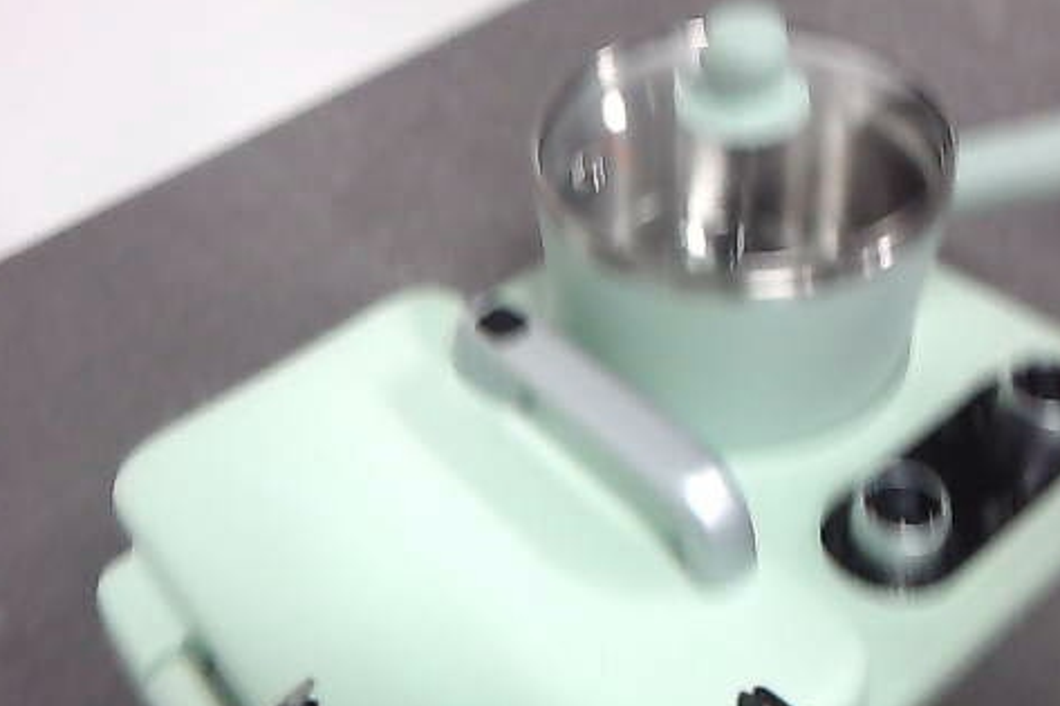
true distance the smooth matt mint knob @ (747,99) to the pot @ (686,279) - 7.2 centimeters
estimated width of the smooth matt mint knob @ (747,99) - 3.8 centimeters
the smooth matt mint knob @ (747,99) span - 5.4 centimeters
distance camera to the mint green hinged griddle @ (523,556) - 34.6 centimeters
